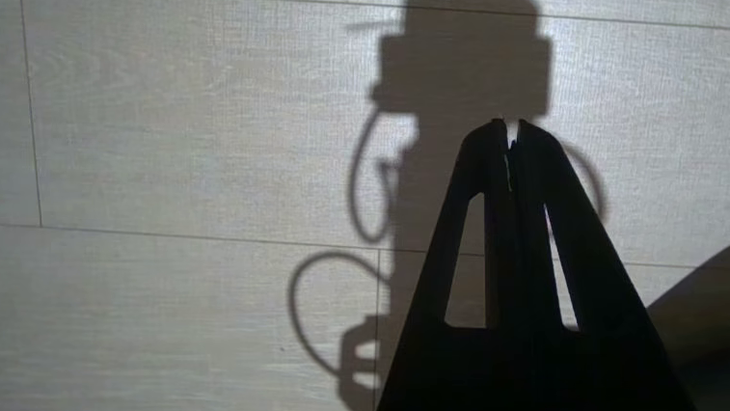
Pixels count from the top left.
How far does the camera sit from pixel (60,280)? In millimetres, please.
587

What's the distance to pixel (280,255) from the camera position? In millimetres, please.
547

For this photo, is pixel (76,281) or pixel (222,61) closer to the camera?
pixel (222,61)

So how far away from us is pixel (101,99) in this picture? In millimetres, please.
531

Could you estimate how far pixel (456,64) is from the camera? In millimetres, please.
481

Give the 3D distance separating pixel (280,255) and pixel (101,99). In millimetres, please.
188

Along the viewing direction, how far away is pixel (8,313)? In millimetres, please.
605

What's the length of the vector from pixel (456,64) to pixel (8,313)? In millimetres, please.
450

